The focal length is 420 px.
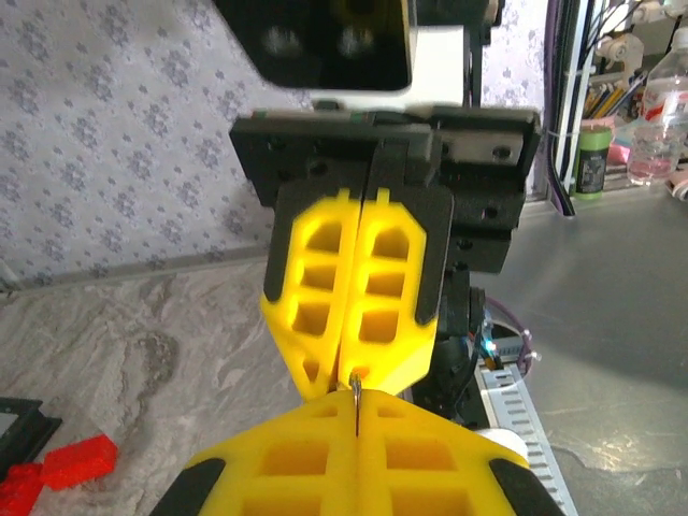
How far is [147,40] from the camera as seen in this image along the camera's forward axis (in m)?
0.57

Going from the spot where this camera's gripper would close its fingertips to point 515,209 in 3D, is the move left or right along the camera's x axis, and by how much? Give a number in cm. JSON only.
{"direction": "right", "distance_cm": 5.7}

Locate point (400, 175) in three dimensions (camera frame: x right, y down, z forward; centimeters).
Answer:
(1.5, -2.4, 12.2)

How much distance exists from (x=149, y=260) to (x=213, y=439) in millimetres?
454

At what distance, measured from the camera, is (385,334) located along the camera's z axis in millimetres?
118

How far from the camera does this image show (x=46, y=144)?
0.65 metres

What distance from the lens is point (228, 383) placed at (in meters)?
0.51

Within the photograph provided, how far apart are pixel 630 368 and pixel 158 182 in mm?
707

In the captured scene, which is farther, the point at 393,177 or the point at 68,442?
the point at 68,442

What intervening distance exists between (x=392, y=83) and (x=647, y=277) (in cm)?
55.9

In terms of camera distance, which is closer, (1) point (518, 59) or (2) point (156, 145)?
(1) point (518, 59)

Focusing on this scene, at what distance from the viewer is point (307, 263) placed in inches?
4.74

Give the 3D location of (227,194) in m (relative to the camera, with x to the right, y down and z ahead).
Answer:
(-0.206, -0.109, 0.711)

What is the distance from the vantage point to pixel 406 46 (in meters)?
0.11

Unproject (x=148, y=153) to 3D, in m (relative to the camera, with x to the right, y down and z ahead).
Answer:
(-0.317, -0.167, 0.664)

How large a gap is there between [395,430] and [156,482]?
0.45 metres

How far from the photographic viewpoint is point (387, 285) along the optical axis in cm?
11.9

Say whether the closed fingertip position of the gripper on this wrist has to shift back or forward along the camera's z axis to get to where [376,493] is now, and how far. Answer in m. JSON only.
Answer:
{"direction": "back", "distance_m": 0.037}

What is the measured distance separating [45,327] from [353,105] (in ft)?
2.30

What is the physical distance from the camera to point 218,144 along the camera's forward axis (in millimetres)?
659

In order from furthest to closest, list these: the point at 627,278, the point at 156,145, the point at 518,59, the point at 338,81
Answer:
1. the point at 156,145
2. the point at 518,59
3. the point at 627,278
4. the point at 338,81

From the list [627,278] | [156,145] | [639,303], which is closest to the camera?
[639,303]

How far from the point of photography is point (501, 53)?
0.59 meters

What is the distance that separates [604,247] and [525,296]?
15.3 cm

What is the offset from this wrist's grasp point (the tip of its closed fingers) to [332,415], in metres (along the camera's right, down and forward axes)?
(-0.004, -0.005, -0.013)

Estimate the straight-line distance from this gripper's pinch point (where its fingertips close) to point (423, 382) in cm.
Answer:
38.0

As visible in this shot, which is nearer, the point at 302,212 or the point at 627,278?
the point at 302,212
